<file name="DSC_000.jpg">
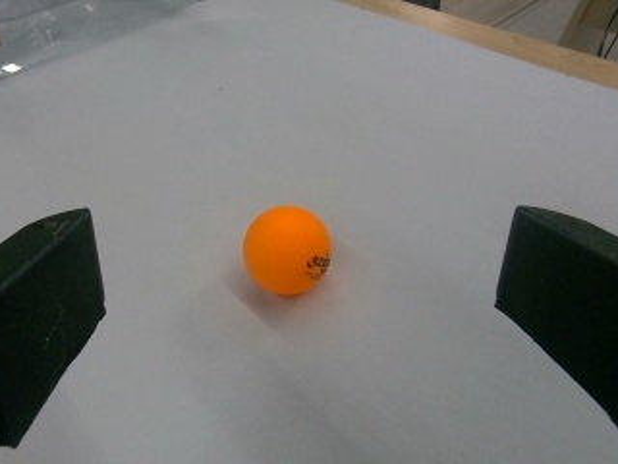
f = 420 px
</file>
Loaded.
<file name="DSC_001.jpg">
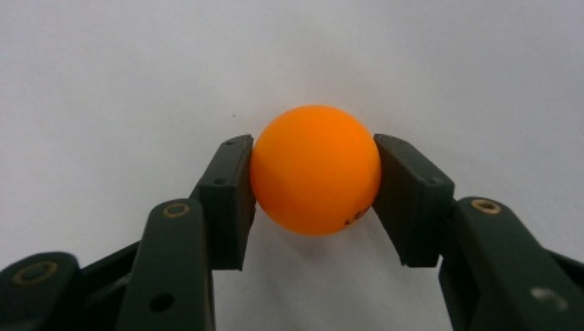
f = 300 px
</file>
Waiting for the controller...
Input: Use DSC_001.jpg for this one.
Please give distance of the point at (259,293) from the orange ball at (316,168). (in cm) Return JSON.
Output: {"estimate_cm": 6.4}
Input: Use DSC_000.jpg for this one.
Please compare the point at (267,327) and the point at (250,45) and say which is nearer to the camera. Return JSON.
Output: {"estimate": "point at (267,327)"}
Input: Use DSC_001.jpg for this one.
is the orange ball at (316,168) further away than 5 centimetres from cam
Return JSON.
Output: {"estimate": true}
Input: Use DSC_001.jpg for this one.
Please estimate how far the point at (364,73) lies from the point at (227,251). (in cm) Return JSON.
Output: {"estimate_cm": 8.6}
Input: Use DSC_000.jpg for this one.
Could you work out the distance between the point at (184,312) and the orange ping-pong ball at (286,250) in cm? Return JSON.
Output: {"estimate_cm": 5.8}
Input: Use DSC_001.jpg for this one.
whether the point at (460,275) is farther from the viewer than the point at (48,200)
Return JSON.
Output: {"estimate": false}
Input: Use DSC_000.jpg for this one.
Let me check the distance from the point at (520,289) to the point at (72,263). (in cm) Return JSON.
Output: {"estimate_cm": 8.9}
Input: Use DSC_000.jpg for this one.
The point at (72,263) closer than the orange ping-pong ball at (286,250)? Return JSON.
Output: {"estimate": true}
